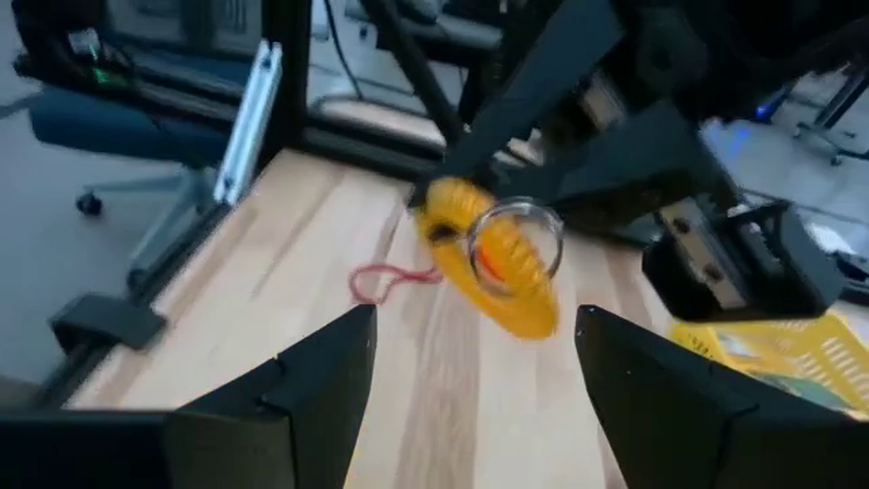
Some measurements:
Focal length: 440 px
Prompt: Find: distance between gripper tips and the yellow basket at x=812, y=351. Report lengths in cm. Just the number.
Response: 43.7

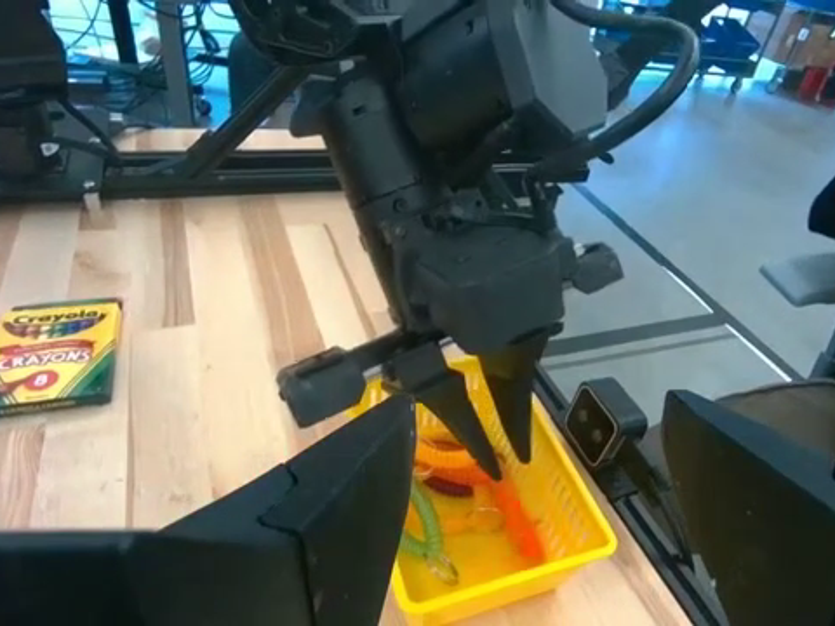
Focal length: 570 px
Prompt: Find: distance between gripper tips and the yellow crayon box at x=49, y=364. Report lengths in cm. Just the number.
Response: 40.3

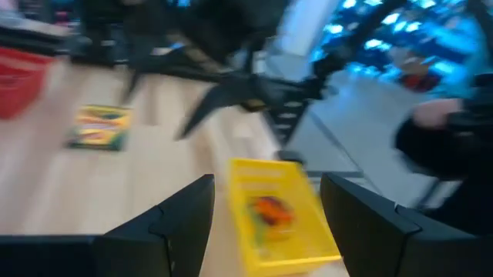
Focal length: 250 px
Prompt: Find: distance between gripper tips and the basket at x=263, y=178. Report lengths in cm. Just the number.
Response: 26.9

